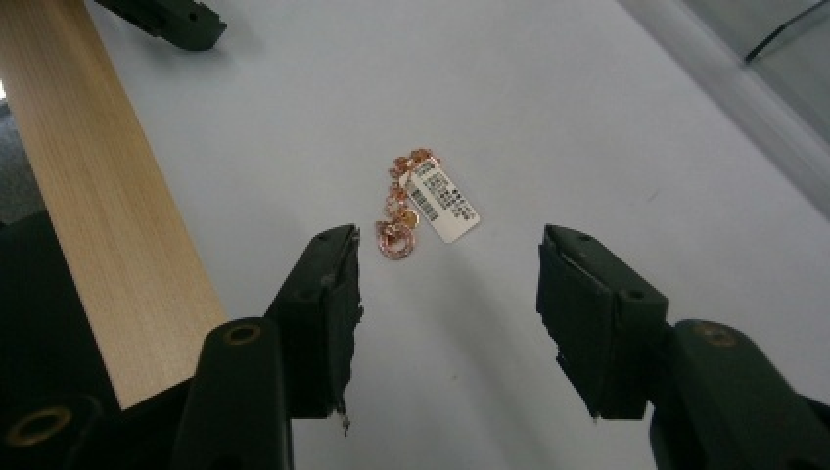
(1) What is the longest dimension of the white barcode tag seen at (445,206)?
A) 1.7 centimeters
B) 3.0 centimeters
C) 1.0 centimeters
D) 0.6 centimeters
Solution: B
